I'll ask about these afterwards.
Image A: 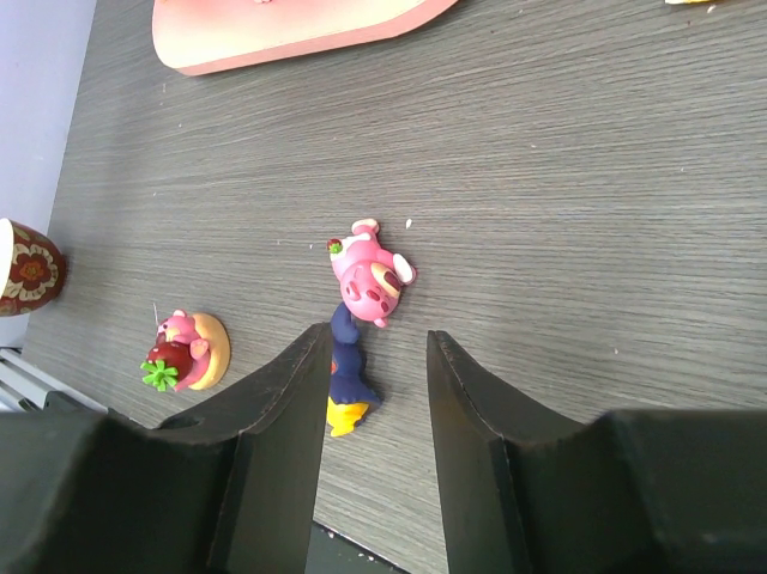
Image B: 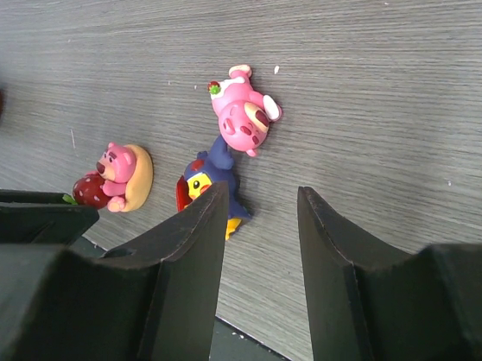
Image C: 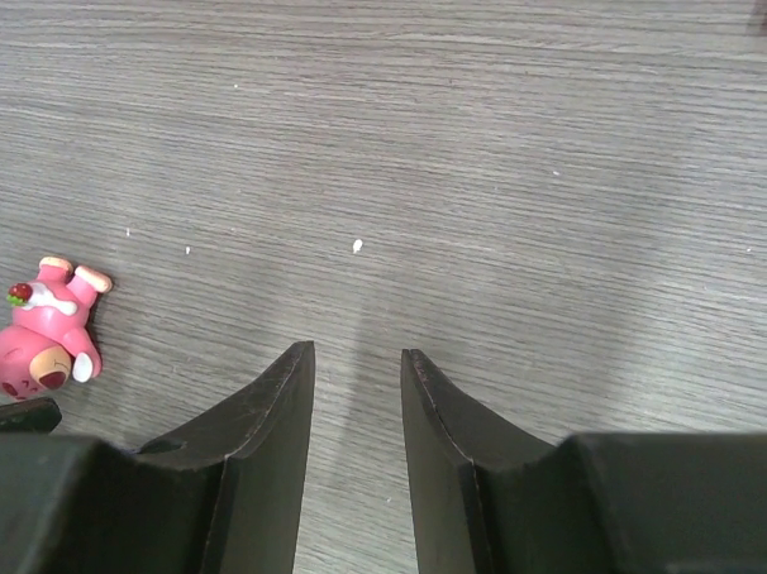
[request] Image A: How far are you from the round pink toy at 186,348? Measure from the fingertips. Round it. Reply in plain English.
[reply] Distance from the fingertips to the round pink toy at 186,348: 24 centimetres.
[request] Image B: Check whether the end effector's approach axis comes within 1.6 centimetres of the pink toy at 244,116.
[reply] Nope.
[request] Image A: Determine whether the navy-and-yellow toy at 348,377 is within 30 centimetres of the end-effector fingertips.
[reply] Yep.
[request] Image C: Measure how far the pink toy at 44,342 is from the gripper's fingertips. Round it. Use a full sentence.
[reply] The pink toy at 44,342 lies roughly 15 centimetres from the fingertips.
